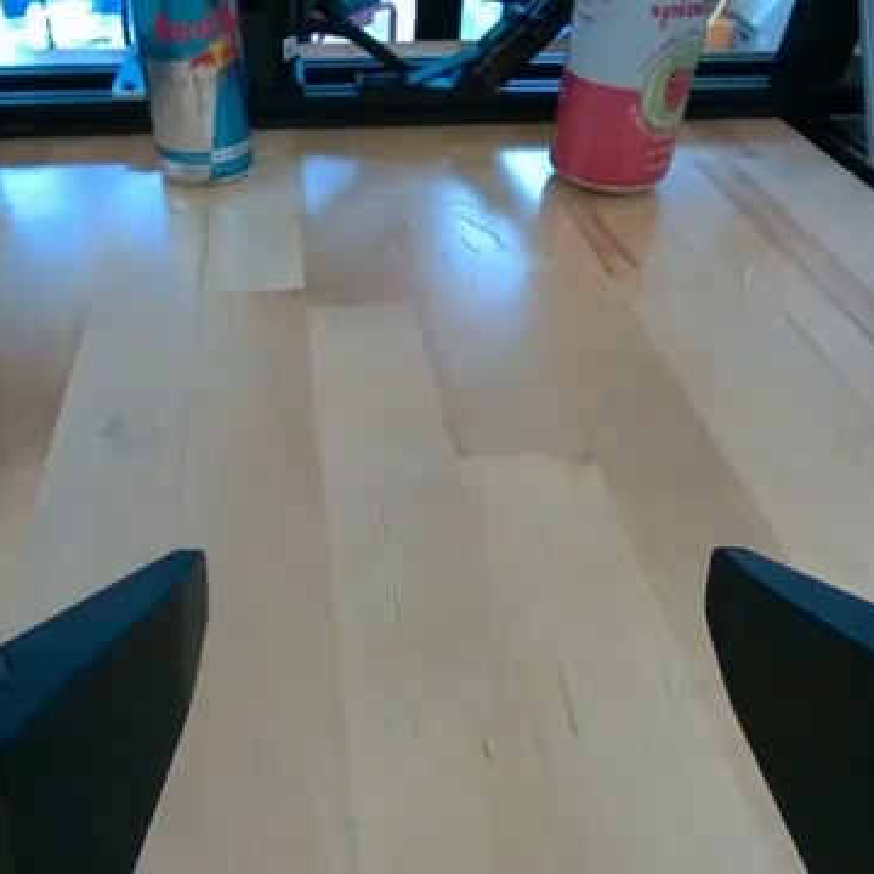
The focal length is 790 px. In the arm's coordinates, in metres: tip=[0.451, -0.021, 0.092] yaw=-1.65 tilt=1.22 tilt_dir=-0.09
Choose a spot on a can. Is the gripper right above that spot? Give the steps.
Can: at (637, 37)
Spot straight below the gripper: below the picture
Error right in the picture: about 0.114 m
Error up in the picture: about 0.332 m
Picture right, in the arm's axes = (cos(yaw), sin(yaw)) = (cos(-1.65), sin(-1.65)) = (-0.079, -0.997)
Picture up, in the arm's axes = (-sin(yaw), cos(yaw)) = (0.997, -0.079)
Move = error right * picture right + error up * picture up = 0.114 * (-0.079, -0.997) + 0.332 * (0.997, -0.079) = (0.322, -0.140) m
New position = tip + move = (0.451, -0.021) + (0.322, -0.140) = (0.773, -0.161) m
Length of the move = sqrt(0.322^2 + (-0.140)^2) = 0.351 m
Lined up (within 0.02 m)? 0.351 >= 0.02, so no
